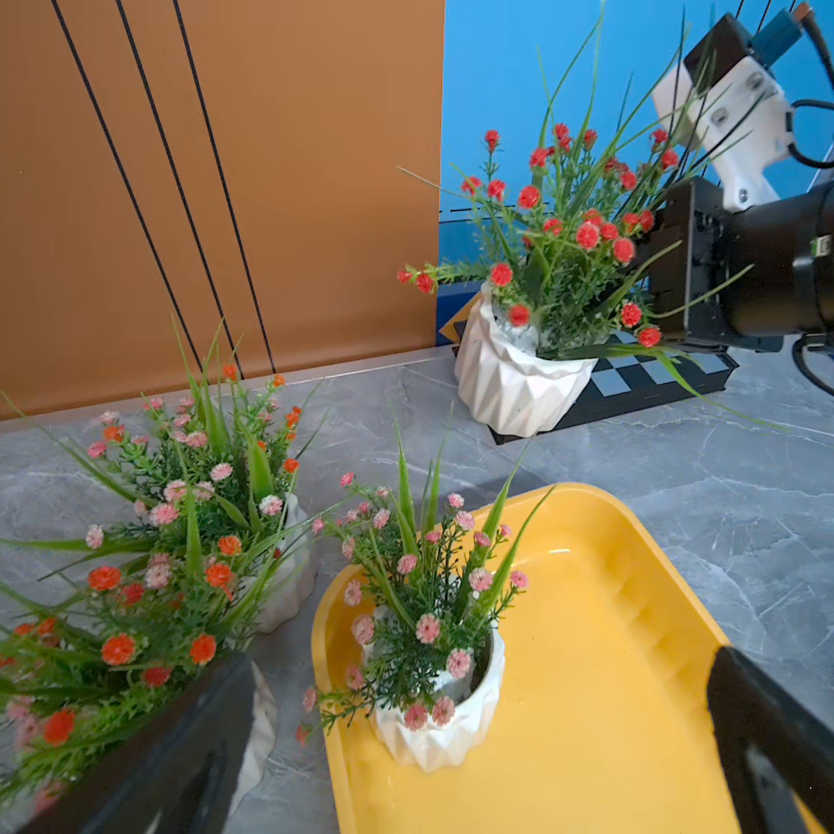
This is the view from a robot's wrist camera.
1. If the hand sits mid-frame, which side of it, right or left, has less room to spare because of the shallow yellow plastic storage box at (598, 751)?
Right.
2. Which vertical line of a 3x3 composition grid lies closer to the shallow yellow plastic storage box at (598, 751): right or left?
Right.
